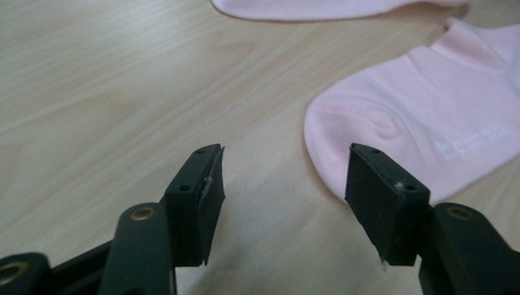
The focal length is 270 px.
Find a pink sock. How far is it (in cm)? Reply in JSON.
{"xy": [427, 107], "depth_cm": 15.5}
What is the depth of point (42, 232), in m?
0.113
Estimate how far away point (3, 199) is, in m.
0.118
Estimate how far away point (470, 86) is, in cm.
16.5
